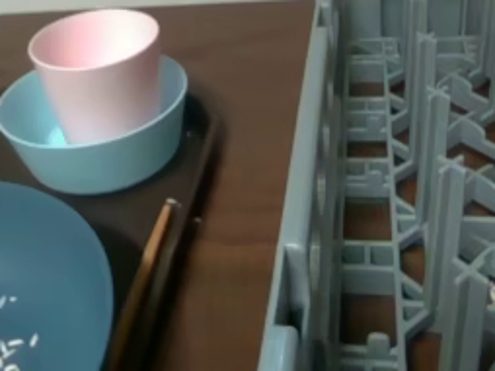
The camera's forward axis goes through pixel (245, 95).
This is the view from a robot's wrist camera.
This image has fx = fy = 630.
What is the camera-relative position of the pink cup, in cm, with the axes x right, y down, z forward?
-8.7, -0.8, 34.2
